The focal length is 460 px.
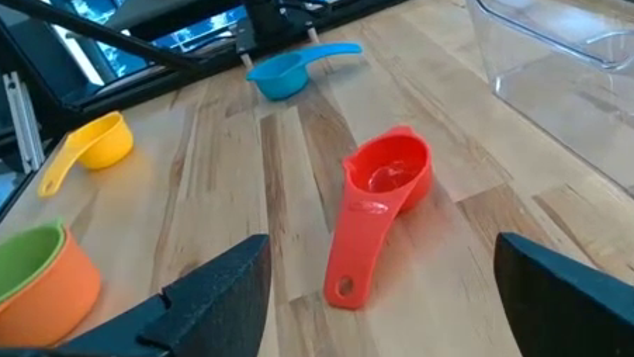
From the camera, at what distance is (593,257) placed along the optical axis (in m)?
0.233

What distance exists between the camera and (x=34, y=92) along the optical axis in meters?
0.698

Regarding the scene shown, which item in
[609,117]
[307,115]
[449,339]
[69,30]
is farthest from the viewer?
[69,30]

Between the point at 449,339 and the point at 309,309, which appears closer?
the point at 449,339

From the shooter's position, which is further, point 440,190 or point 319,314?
point 440,190

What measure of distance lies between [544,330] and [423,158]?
231 millimetres

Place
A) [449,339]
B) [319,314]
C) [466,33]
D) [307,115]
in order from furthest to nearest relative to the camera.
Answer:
[466,33] → [307,115] → [319,314] → [449,339]

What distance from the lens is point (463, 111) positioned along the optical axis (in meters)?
0.389

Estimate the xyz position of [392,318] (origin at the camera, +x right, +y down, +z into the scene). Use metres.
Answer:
(0.042, 0.077, 0.249)

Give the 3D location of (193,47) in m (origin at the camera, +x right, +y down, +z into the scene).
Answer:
(-0.207, -0.222, 0.780)

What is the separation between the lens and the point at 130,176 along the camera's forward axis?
51.8 centimetres

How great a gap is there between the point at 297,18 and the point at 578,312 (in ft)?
2.264

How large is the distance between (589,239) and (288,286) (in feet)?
0.593

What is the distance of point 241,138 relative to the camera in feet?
1.637

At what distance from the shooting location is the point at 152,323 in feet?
0.215

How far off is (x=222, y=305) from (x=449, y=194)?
0.852 ft

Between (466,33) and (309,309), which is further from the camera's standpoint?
(466,33)

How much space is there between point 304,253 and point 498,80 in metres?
0.239

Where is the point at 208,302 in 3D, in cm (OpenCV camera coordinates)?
(-1.7, 1.9, 7.2)

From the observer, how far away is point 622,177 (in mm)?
268

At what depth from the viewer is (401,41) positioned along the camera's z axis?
1.850 ft

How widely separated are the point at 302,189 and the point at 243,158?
0.342 feet

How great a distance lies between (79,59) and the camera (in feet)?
7.801
